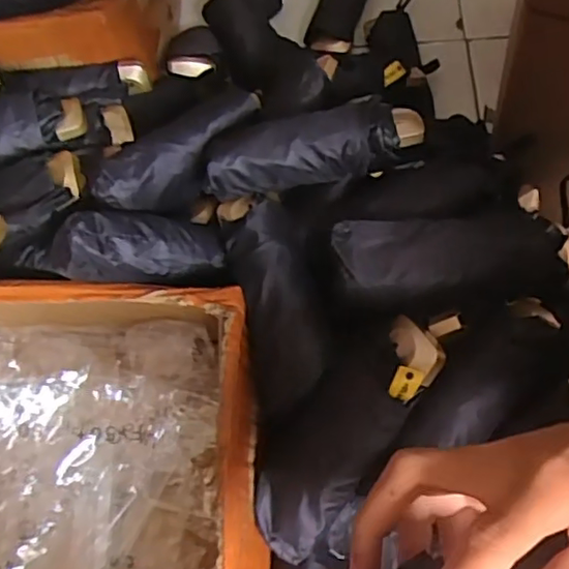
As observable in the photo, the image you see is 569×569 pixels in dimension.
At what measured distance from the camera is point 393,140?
468mm

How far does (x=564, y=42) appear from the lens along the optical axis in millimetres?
445

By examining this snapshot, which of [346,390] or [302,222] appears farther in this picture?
[302,222]

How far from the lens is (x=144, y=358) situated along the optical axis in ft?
1.922

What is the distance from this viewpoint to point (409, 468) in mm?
239

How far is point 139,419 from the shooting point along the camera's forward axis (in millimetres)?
564

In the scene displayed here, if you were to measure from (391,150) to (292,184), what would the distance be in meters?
0.082

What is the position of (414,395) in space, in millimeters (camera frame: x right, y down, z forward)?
(83, 71, 388)

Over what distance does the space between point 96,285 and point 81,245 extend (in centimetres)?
3.8

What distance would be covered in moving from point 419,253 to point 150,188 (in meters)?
0.219

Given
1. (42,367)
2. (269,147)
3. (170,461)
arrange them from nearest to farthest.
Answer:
(269,147), (170,461), (42,367)

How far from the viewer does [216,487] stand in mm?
397

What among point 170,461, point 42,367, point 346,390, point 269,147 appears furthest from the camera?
point 42,367

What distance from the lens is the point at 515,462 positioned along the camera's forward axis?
0.766ft

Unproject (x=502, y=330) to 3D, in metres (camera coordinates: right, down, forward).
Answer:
(0.144, 0.030, 0.398)

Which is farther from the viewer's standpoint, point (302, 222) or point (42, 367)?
point (42, 367)

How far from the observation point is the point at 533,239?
42.3 centimetres

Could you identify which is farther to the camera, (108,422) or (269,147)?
(108,422)

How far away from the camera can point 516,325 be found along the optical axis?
1.294 ft

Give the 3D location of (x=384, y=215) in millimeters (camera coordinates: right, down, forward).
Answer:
(75, -51, 457)

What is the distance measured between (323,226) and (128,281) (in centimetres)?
15.1

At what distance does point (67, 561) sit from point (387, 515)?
0.404 meters

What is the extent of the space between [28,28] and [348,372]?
45.1 centimetres
